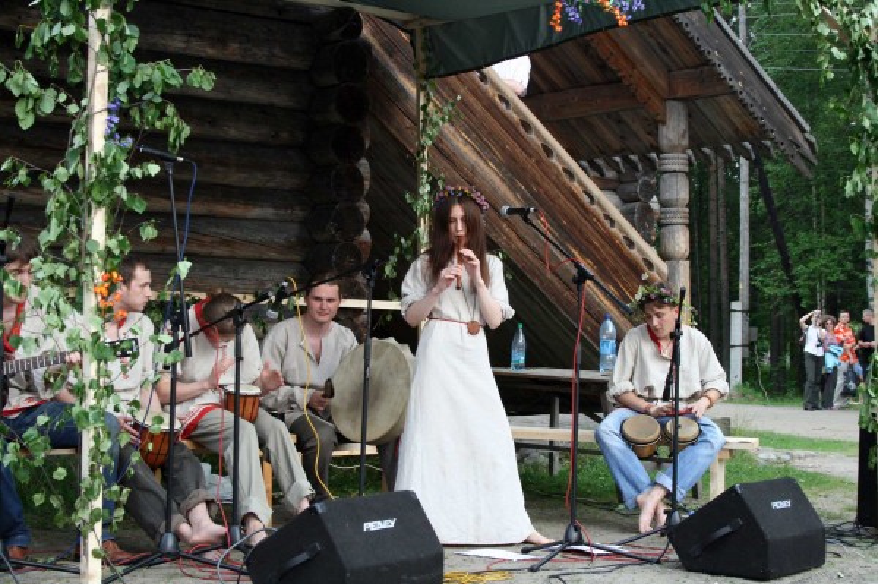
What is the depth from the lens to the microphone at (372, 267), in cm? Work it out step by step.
Opposite edges: (361, 272), (387, 260)
True size parallel to the image plane ≈ 14.2 cm
Size in pixels = √((387 - 361)² + (272 - 260)²) = 29 px
Focal length ≈ 1390 px
Depth = focal length · true size / size in pixels = 1390 · 14.2 / 29 = 680.6 cm
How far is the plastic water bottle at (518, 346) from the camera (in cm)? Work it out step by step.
Opposite edges: (519, 321), (517, 370)
True size parallel to the image plane ≈ 37.6 cm
Size in pixels = √((519 - 517)² + (370 - 321)²) = 49 px
Depth = focal length · true size / size in pixels = 1390 · 37.6 / 49 = 1066.6 cm
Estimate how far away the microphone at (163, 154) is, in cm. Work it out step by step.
Opposite edges: (136, 147), (183, 161)
True size parallel to the image plane ≈ 21.0 cm
Size in pixels = √((183 - 136)² + (161 - 147)²) = 49 px
Depth = focal length · true size / size in pixels = 1390 · 21.0 / 49 = 595.7 cm
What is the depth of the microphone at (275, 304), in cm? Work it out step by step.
Opposite edges: (286, 281), (267, 321)
True size parallel to the image plane ≈ 30.6 cm
Size in pixels = √((286 - 267)² + (321 - 281)²) = 44 px
Depth = focal length · true size / size in pixels = 1390 · 30.6 / 44 = 966.7 cm
